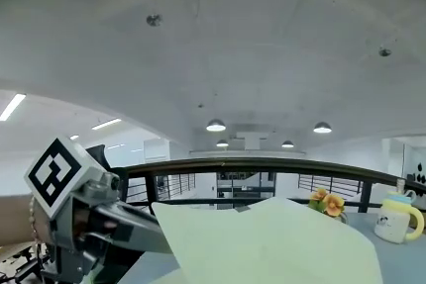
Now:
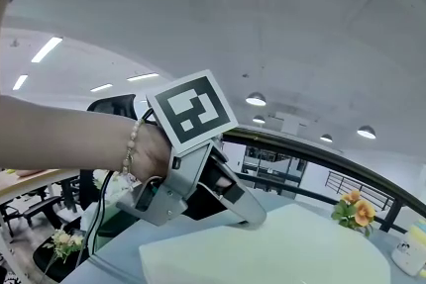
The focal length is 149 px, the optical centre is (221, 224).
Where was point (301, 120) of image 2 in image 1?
[261, 134]
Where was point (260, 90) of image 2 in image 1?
[217, 116]
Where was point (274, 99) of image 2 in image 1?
[232, 121]
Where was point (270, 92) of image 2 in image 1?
[227, 115]
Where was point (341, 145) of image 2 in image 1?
[302, 147]
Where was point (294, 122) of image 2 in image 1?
[255, 137]
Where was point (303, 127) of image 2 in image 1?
[264, 140]
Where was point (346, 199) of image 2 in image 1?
[315, 197]
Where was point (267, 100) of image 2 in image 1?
[226, 123]
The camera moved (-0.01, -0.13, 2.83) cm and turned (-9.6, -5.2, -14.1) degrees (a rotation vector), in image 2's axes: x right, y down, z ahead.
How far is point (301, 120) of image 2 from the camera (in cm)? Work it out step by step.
In image 1: (261, 134)
Lens distortion: too large to triangulate
Depth ≈ 435.8 cm
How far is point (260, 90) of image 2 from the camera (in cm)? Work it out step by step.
In image 1: (217, 116)
Lens distortion: too large to triangulate
Depth ≈ 350.5 cm
